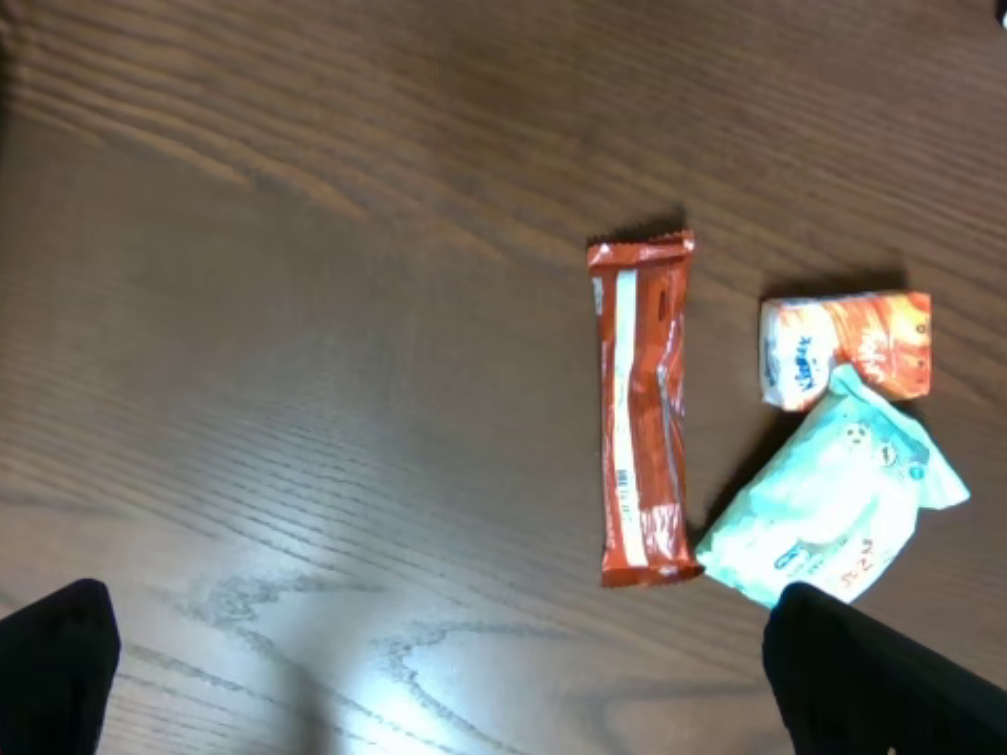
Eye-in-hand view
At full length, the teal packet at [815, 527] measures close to 11.5 cm.
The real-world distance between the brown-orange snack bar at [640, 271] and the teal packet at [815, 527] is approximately 14.9 cm.
